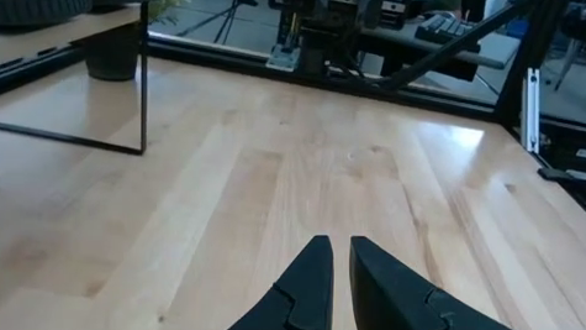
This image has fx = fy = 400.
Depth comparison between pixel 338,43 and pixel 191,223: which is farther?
pixel 338,43
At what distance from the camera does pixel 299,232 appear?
approx. 343 millimetres
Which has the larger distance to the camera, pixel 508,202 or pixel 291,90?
pixel 291,90
